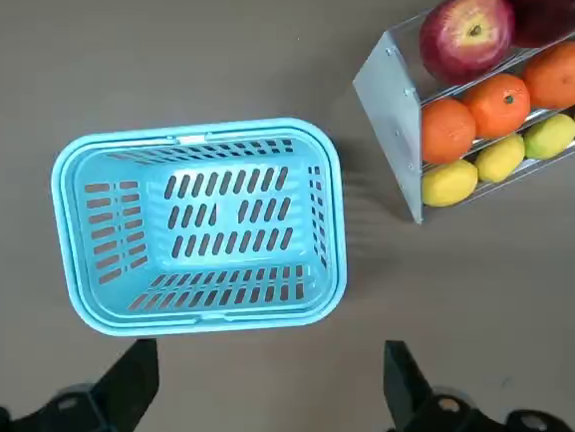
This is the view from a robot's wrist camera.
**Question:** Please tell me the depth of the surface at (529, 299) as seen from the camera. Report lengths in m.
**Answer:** 0.610 m

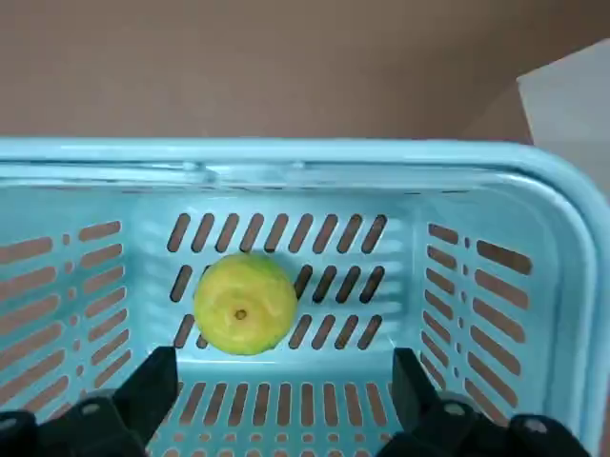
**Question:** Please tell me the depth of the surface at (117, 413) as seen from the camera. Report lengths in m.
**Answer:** 0.098 m

